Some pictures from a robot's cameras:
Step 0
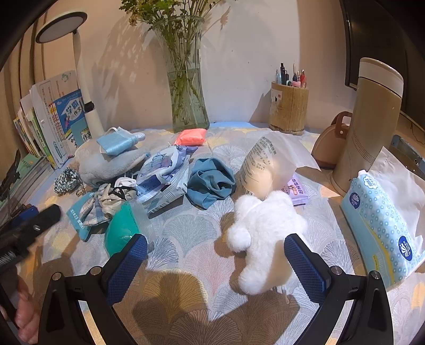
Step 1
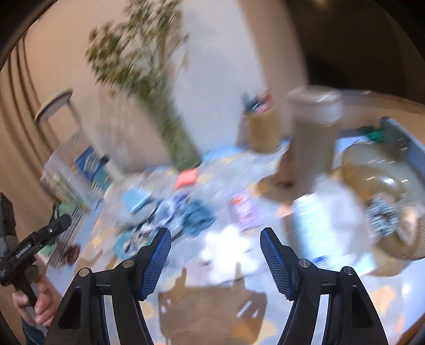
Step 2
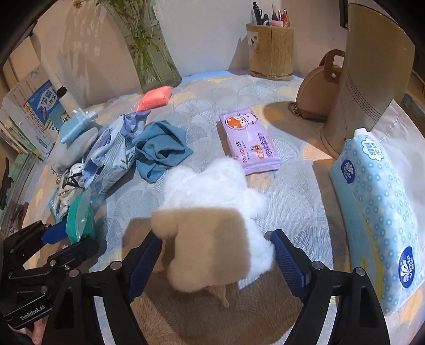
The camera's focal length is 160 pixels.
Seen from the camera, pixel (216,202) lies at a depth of 9.8cm.
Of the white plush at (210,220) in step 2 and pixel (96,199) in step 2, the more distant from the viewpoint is pixel (96,199) in step 2.
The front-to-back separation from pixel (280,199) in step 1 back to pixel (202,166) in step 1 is 17.7cm.
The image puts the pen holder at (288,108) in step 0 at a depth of 29.8cm.
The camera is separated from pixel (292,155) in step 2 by 14.8cm.
